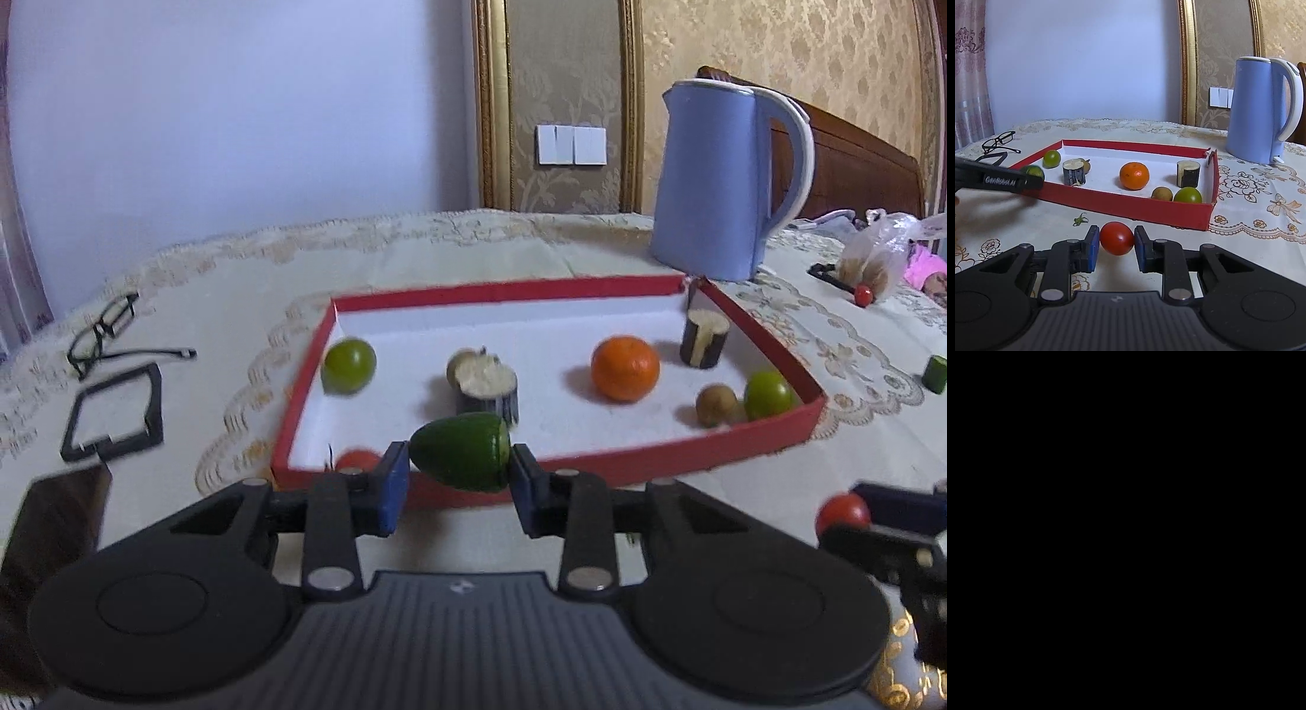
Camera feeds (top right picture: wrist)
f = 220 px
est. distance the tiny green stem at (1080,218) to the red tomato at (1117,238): 13.5 centimetres.
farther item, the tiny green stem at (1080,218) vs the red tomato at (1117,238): The tiny green stem.
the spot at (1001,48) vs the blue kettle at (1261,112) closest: The blue kettle at (1261,112).
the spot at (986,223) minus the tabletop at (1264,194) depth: -5.5 centimetres.
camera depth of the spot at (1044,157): 39.4 centimetres.
